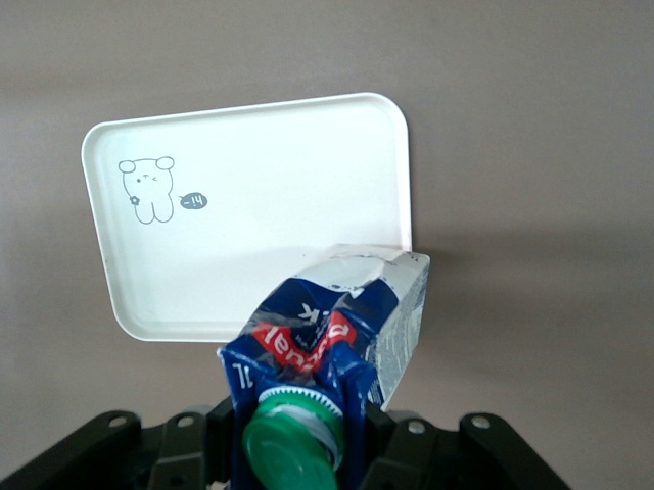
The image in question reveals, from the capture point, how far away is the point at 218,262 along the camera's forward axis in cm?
38.9

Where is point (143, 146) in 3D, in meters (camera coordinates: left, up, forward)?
(0.178, 0.096, 0.377)

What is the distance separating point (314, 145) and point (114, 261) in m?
0.241

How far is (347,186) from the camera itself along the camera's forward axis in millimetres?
350

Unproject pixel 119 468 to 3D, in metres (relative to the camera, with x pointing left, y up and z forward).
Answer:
(0.053, -0.055, 0.098)

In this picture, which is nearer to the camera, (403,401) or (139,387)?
(403,401)

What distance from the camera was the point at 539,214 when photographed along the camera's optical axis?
1.080ft

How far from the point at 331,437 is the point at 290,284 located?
0.220 feet

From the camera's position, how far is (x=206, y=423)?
11.2cm

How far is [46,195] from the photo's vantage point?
16.12 inches

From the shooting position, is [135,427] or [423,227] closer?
[135,427]

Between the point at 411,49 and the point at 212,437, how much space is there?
12.42 inches

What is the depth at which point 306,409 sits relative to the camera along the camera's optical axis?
4.54 inches

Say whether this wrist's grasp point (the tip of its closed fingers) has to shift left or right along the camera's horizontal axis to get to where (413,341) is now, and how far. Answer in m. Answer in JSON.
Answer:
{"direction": "right", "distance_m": 0.070}

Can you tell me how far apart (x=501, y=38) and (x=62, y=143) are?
0.416 metres

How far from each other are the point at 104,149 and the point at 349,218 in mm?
251

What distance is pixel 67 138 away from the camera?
39.1cm

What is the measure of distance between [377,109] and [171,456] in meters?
0.299

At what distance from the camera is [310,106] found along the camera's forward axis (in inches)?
13.42

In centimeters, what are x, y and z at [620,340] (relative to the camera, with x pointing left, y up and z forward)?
(-25.2, -8.1, 33.9)

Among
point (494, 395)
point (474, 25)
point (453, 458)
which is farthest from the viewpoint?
point (494, 395)

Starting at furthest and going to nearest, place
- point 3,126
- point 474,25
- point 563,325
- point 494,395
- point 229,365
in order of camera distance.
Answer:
point 3,126 → point 494,395 → point 563,325 → point 474,25 → point 229,365

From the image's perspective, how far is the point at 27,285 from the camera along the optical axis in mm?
440

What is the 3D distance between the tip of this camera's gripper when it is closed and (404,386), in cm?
24.8

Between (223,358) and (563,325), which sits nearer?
(223,358)

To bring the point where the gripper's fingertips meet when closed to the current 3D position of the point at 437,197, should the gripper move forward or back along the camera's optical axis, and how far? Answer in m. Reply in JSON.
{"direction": "forward", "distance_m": 0.177}

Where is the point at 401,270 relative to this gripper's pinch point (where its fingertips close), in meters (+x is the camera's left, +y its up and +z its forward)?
(-0.053, 0.046, 0.071)
